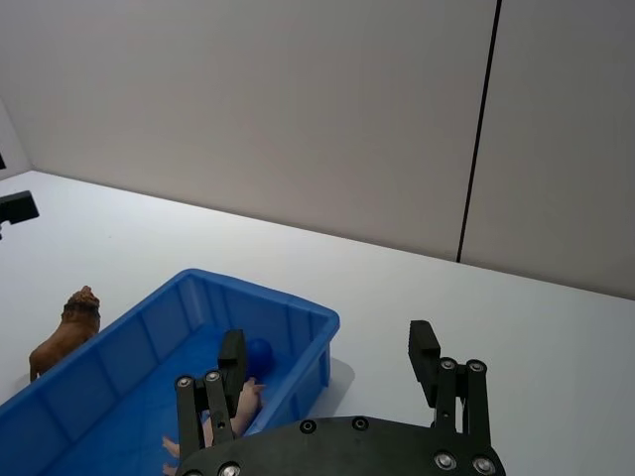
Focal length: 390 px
(1) What is the distance between the camera and the box at [297, 308]? Roughly is fine. Answer in a sentence.
Solution: The z-distance from the camera to the box at [297, 308] is 346 millimetres.
(2) Checking: how far is the spot at [163, 125] from my camera right now? Roughly is fine. Answer in a sentence.
Solution: The scene depth at the spot at [163, 125] is 654 millimetres.
(3) Does the spot at [107, 64] fall at a range of less than 320 millimetres from the camera? Answer yes or no.
Solution: No
(4) What depth does the camera see the spot at [142, 371] at? Roughly is fine. Answer in a sentence.
Solution: Looking through the camera, the spot at [142, 371] is about 364 millimetres away.
(5) what is distance of the spot at [47, 288] to the camera
Roughly is fine. Answer in a sentence.
Solution: The photo places the spot at [47, 288] at a depth of 513 millimetres.
(6) Is the spot at [273, 342] out past 300 millimetres from the camera? Answer yes or no.
Solution: Yes
(7) Am I right that the spot at [310, 362] is closer to the camera than the spot at [340, 26], or not? Answer yes or no.
Solution: Yes
